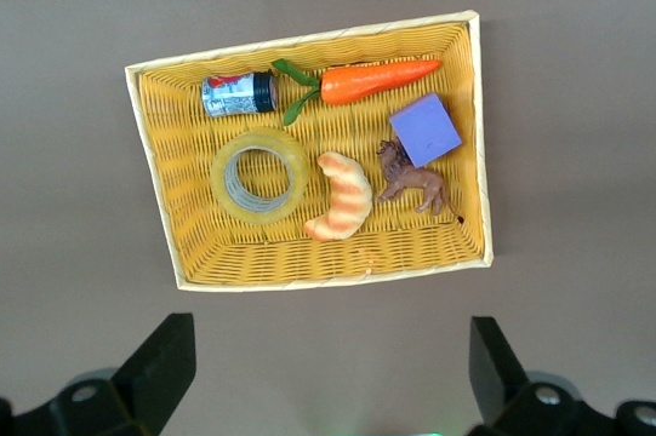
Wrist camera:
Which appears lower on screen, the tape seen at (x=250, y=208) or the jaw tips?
the jaw tips
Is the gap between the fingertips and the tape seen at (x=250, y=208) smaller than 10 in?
no
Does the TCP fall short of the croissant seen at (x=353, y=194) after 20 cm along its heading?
yes
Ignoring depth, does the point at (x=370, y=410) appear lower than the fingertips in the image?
yes
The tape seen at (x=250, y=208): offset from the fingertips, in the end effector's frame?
5.1 in to the left, 2.0 in down, 16.0 in forward
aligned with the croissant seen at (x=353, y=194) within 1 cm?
no
